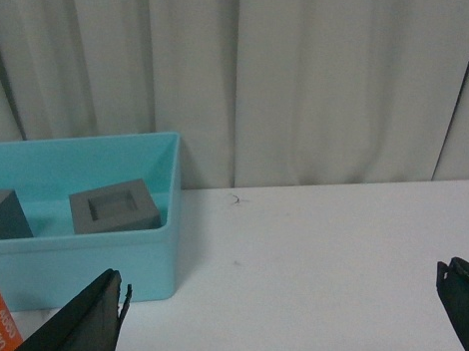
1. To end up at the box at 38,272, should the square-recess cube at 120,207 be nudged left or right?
Left.
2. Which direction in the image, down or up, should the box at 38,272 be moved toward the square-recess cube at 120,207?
Up.
